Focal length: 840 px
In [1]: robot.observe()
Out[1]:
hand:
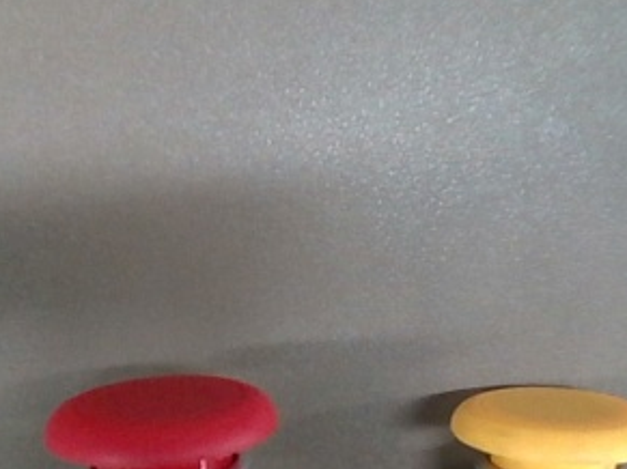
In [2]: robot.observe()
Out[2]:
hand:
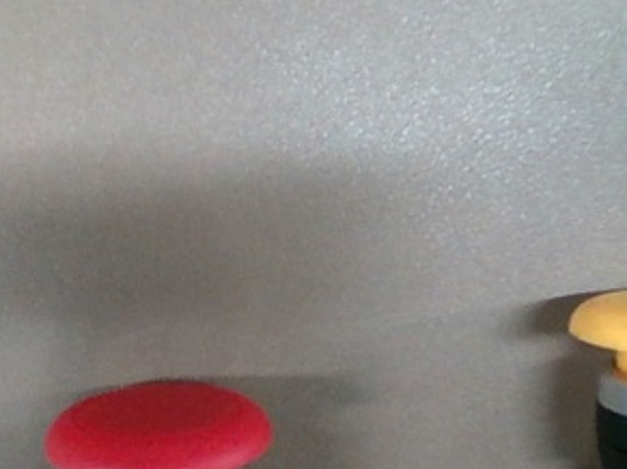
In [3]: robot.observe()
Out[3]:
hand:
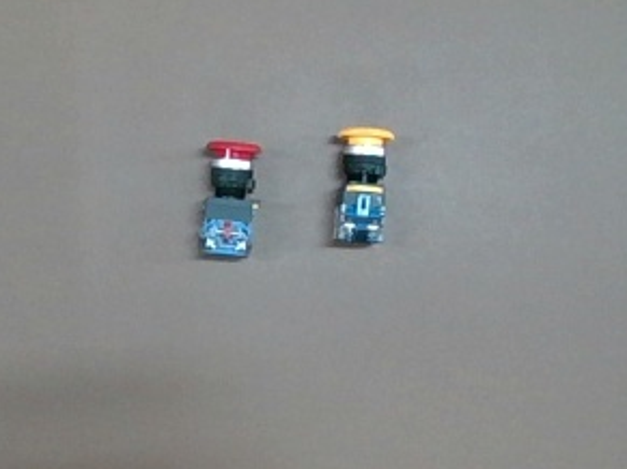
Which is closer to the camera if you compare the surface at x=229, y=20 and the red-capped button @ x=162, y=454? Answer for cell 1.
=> red-capped button @ x=162, y=454
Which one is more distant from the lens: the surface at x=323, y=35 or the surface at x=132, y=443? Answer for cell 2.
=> surface at x=323, y=35
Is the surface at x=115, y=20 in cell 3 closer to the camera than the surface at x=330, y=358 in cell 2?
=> No
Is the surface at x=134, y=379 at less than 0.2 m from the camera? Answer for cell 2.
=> Yes
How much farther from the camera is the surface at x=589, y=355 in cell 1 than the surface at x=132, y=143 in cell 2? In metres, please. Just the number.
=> 0.029
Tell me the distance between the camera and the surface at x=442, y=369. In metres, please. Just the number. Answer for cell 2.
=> 0.159
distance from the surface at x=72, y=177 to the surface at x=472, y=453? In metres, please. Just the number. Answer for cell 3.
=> 0.354
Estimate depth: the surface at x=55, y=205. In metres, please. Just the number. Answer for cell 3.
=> 0.587
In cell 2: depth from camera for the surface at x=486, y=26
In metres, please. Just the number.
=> 0.155
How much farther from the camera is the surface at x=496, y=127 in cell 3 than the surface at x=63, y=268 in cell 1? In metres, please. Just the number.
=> 0.448
